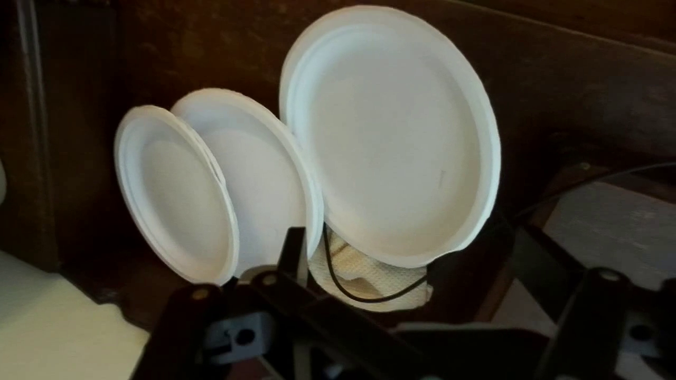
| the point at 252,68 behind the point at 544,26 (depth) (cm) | 10.8 |
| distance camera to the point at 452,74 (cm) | 30.5 |
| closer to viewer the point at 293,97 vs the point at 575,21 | point at 575,21 |
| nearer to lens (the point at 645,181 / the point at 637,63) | point at 645,181 |
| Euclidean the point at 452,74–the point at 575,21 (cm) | 14.8 |
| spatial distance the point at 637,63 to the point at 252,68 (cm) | 39.3 |
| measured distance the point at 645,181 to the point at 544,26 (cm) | 17.2 |
